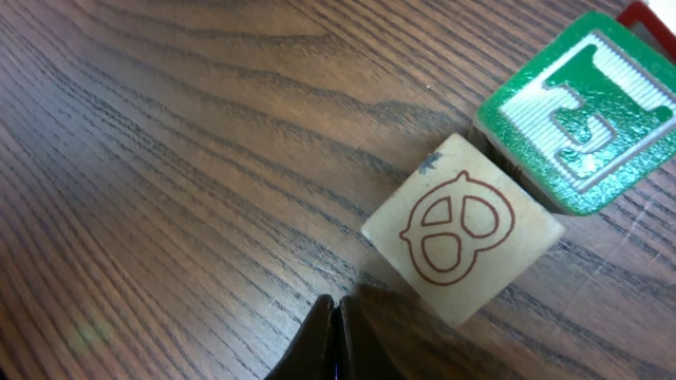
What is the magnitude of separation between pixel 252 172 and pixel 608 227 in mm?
106

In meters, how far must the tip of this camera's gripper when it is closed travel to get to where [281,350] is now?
0.033

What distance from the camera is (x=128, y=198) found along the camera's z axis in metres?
0.139

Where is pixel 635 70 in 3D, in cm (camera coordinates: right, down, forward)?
(5.5, -2.2, 6.2)

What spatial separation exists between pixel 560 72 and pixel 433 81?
0.136 ft

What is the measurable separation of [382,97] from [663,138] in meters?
0.067

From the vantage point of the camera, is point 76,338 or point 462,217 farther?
point 76,338

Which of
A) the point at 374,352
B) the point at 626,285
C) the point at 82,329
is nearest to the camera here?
the point at 374,352

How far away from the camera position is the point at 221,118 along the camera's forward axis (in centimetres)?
12.7

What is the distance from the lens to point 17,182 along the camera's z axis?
16.2 centimetres

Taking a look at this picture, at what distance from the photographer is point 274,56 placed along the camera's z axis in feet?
0.397

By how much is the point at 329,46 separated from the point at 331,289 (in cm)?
8.0

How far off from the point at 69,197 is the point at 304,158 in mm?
114

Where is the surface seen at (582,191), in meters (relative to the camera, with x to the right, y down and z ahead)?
(0.047, 0.001, 0.064)

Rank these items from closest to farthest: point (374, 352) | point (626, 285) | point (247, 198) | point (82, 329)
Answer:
point (374, 352), point (626, 285), point (247, 198), point (82, 329)

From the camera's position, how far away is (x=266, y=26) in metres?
0.122

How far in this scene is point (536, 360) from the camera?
9.1 cm

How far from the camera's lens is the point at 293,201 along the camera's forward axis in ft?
0.381

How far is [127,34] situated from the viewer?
0.144 m

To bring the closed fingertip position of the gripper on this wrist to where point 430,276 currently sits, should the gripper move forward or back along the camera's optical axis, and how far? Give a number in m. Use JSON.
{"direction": "back", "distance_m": 0.023}

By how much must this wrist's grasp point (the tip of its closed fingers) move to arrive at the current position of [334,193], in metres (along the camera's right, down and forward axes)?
(0.000, -0.033, 0.017)

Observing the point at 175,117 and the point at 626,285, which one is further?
the point at 175,117

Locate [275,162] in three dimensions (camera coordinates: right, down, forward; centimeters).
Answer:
(-2.1, -0.9, 11.9)

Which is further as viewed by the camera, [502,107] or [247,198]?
[247,198]

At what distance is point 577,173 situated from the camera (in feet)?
0.211

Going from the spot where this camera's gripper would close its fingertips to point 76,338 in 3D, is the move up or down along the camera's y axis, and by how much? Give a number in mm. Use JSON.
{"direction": "down", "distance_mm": 29}

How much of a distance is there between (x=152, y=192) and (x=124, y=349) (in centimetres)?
6.4
